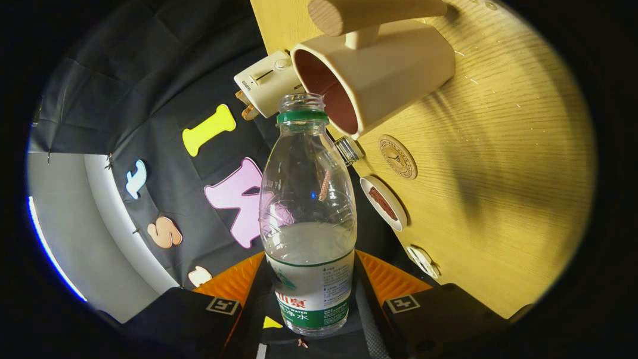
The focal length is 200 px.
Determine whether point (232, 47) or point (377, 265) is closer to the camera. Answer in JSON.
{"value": "point (377, 265)"}
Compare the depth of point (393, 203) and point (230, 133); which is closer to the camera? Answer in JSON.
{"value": "point (393, 203)"}
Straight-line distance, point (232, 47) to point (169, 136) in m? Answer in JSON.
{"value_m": 0.608}
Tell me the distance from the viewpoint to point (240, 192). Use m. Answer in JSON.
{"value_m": 0.757}
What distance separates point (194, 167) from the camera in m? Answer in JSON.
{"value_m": 0.759}
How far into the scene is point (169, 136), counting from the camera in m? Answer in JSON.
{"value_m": 0.756}
